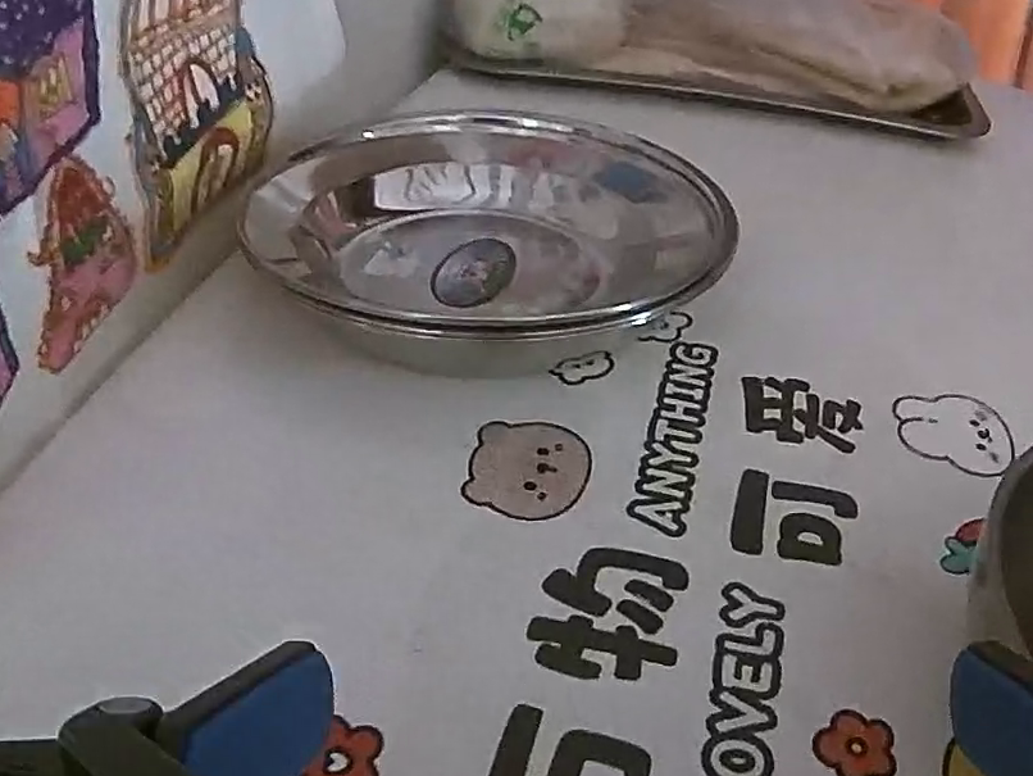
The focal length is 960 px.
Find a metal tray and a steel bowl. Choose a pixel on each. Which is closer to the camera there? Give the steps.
Metal tray: at (961, 117), depth ~ 51.0 cm
Steel bowl: at (455, 244), depth ~ 33.2 cm
Comparison: 33.2 < 51.0
Closer: steel bowl
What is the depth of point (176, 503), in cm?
22.7
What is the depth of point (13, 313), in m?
0.214
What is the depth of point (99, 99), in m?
0.232
